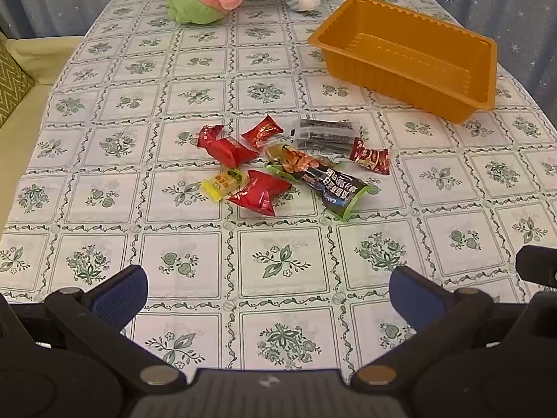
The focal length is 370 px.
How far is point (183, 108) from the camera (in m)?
0.500
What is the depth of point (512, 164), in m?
0.428
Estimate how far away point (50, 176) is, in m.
0.420
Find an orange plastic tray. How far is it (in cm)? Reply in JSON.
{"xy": [431, 64], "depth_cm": 56.8}
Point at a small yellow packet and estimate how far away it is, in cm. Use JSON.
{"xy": [230, 181], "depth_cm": 40.2}
